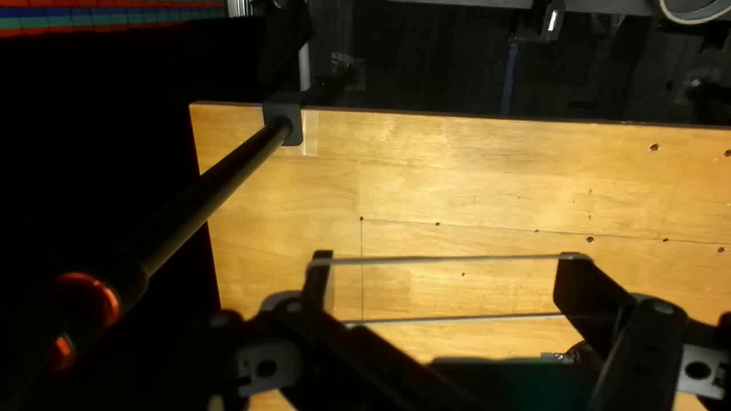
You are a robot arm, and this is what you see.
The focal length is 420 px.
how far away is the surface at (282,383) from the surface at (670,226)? The surface at (670,226) and the surface at (282,383) sit about 57.5 cm from each other.
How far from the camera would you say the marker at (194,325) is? There isn't a marker in this view.
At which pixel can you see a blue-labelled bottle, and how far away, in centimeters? I can't answer that: there isn't a blue-labelled bottle in the photo.
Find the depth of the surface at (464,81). The distance from the camera to the surface at (464,81) comes out to 133.8 cm.
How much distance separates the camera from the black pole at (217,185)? The range from the camera to the black pole at (217,185) is 33.9 cm.
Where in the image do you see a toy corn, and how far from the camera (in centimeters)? I don't see any toy corn in this image.
